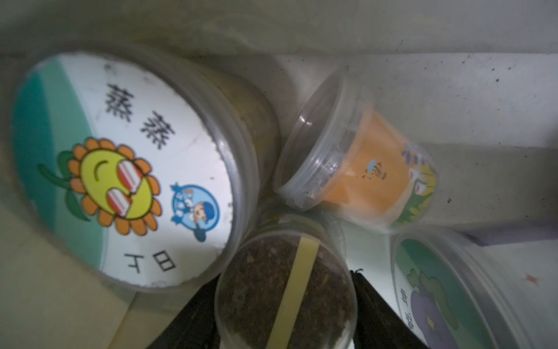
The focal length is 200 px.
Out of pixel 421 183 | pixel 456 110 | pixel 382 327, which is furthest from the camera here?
pixel 456 110

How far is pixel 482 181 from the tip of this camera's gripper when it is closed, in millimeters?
142

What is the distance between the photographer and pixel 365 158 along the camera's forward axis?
8.5cm

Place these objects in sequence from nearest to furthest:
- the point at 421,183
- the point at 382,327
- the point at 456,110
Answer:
the point at 382,327
the point at 421,183
the point at 456,110

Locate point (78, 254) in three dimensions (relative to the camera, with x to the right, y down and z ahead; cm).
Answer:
(-7.7, 2.8, 7.3)

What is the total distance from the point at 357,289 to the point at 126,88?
9.7cm

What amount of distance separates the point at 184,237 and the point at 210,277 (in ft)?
0.058

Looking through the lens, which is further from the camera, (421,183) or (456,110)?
(456,110)

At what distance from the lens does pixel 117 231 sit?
2.66 inches

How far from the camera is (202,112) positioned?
0.181ft

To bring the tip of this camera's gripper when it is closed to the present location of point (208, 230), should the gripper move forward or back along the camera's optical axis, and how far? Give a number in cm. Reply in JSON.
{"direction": "back", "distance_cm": 3.0}

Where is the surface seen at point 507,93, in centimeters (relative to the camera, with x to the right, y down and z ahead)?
(13.3, -4.4, 11.6)

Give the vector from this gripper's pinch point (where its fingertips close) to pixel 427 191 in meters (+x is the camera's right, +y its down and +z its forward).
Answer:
(0.069, -0.042, 0.000)

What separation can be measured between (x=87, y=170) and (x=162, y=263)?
0.037m

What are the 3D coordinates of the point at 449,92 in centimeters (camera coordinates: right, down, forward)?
(10.1, -4.6, 12.0)

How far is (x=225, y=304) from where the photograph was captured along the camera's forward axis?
7.0 centimetres

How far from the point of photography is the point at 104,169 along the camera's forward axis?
61 millimetres

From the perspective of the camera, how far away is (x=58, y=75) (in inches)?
2.17

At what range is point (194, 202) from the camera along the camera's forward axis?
0.062m

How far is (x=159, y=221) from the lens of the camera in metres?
0.065

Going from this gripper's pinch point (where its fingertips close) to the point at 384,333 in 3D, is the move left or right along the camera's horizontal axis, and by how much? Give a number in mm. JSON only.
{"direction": "right", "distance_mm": 29}

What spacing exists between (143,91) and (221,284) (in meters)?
0.063

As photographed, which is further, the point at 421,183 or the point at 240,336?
the point at 421,183

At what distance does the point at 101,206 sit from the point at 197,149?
0.041m

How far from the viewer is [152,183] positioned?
0.200ft

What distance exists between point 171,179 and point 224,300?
0.044 meters

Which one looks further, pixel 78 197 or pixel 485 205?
pixel 485 205
